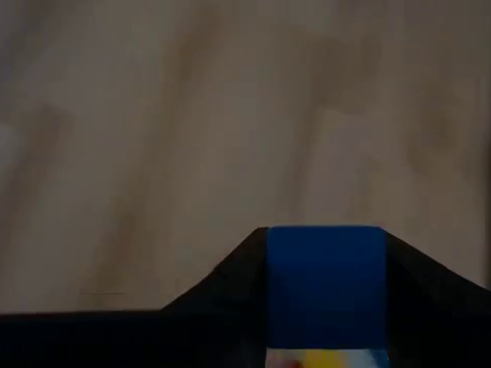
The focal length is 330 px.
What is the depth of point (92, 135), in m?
0.27
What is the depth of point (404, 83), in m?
0.35
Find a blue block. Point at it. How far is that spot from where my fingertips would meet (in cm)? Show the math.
Where the fingertips would meet: at (322, 244), depth ≈ 11.0 cm
Blue block: at (326, 291), depth ≈ 7.7 cm
Ahead = object depth − fingertip depth = 7.7 − 11.0 = -3.3 cm
Right of the fingertips ≈ -0.2 cm
Down from the fingertips ≈ 0.6 cm
Distance = √(ahead² + right² + down²) = √((-3.3)² + (-0.2)² + 0.6²) = 3.4 cm
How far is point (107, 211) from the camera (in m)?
0.26
